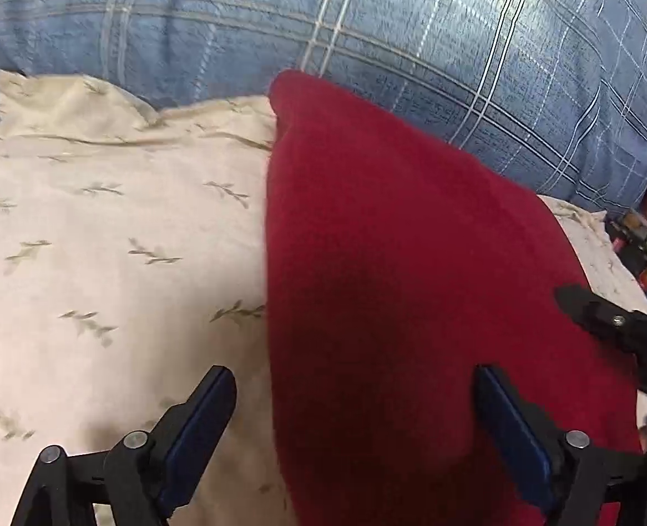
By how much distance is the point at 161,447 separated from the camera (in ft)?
0.223

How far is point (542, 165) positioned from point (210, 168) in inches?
14.52

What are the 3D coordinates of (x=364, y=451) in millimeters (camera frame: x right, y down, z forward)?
(13, 63, 102)

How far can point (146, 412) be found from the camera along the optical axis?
0.108 metres

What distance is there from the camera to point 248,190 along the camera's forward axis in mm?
201

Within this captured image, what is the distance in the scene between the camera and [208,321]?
0.140 m

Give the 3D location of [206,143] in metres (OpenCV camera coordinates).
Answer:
(-0.079, -0.080, 0.212)

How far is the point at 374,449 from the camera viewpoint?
0.102 m

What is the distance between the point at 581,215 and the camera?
422mm

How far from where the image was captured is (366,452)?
0.102 metres

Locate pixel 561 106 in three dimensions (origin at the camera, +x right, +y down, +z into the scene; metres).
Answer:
(0.263, -0.181, 0.290)

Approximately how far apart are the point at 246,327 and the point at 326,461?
0.066 m

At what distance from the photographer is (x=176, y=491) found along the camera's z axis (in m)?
0.061

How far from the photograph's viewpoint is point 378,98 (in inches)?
10.39

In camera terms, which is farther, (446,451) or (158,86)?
(158,86)

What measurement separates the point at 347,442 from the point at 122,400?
85 millimetres

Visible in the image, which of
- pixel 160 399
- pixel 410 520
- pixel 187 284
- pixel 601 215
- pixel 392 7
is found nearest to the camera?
pixel 410 520

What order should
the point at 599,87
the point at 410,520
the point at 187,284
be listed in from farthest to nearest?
the point at 599,87, the point at 187,284, the point at 410,520

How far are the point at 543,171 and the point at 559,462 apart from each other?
0.401 m

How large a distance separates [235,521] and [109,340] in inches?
3.35

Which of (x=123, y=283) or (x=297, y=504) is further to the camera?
(x=123, y=283)

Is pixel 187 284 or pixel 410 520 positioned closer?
pixel 410 520

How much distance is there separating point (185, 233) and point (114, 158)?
3.36 inches
